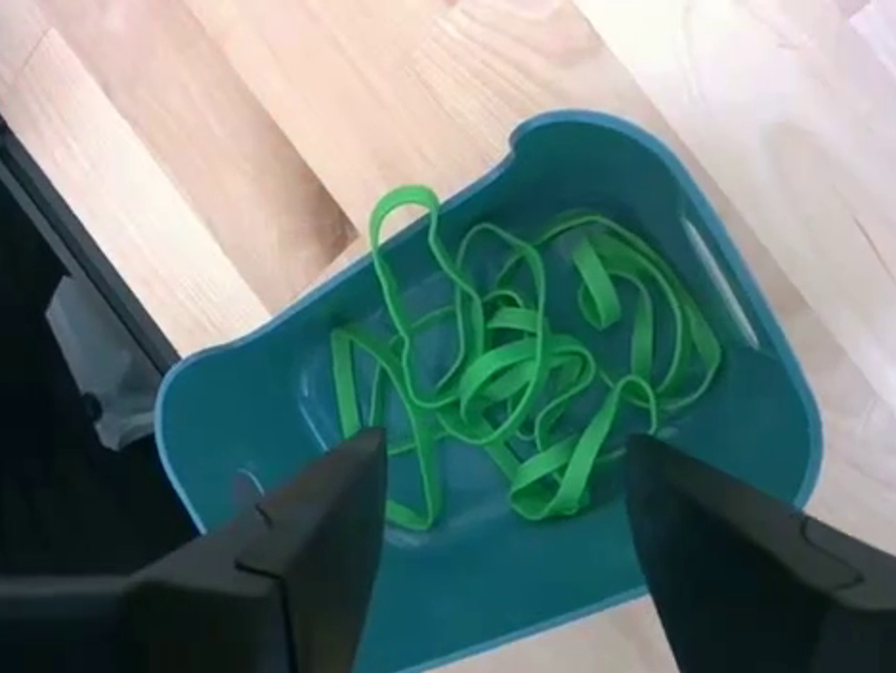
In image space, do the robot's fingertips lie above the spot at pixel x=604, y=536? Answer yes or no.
yes
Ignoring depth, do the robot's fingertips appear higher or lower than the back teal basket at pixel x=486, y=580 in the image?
higher
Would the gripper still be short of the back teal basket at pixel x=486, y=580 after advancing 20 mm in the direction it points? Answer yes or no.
yes
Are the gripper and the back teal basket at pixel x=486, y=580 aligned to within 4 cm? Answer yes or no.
no
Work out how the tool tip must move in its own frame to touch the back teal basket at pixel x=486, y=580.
left 1 mm, then down 70 mm, then forward 48 mm
